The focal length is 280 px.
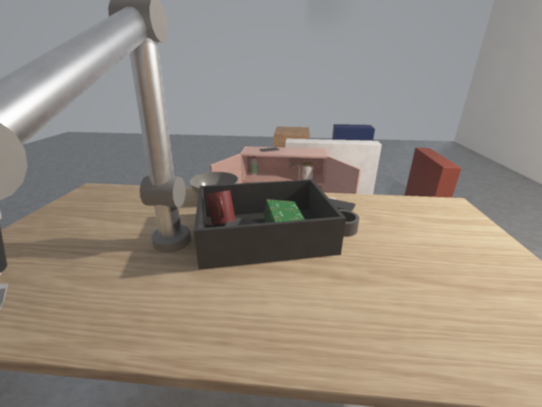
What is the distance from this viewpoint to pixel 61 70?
0.396m

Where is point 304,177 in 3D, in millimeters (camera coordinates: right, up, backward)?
(254, 197, -2150)

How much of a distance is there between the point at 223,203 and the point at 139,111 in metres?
0.337

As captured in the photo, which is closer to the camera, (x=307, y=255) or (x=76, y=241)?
(x=307, y=255)

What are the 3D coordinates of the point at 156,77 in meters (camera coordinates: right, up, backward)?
(-0.272, 0.297, -0.672)

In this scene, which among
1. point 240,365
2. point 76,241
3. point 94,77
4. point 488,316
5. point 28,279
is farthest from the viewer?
point 76,241

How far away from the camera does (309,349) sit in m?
0.545

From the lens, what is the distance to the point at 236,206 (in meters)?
1.014

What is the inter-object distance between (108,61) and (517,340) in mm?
930

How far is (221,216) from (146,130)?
320 millimetres

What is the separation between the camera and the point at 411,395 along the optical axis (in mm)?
470

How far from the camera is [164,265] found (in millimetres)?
772

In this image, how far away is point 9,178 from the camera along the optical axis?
12.06 inches

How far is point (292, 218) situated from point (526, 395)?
0.594 metres

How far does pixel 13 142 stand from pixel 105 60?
9.62 inches

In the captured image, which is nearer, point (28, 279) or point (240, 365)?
point (240, 365)

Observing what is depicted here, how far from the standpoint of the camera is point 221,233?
2.360ft

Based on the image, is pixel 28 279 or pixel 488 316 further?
pixel 28 279

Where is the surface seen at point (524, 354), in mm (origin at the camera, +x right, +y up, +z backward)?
(481, -285, -538)

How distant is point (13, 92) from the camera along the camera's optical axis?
13.13 inches

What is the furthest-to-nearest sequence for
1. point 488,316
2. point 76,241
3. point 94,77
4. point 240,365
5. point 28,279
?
point 76,241 → point 28,279 → point 488,316 → point 240,365 → point 94,77

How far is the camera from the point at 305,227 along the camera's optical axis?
0.756 metres

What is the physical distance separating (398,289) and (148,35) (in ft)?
2.707
